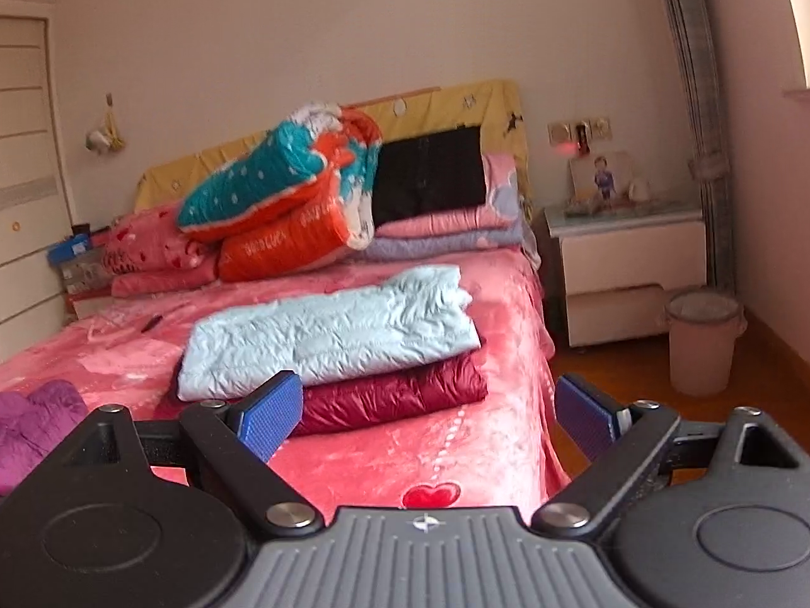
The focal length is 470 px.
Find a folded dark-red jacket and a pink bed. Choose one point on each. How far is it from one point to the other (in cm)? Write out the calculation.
Folded dark-red jacket: pixel (393, 393), depth ≈ 60.5 cm
Pink bed: pixel (488, 434), depth ≈ 54.8 cm
Difference in the image plane ≈ 12.6 cm
Depth difference = 60.5 − 54.8 = 5.7 cm
Distance = √(difference in the image plane² + depth difference²) = √(12.6² + 5.7²) = 13.8 cm
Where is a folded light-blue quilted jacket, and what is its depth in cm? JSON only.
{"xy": [330, 337], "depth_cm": 62.3}
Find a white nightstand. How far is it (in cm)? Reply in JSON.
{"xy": [633, 270], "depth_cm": 141.8}
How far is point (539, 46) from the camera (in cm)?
167.6
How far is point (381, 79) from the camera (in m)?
1.82
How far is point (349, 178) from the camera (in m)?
1.47
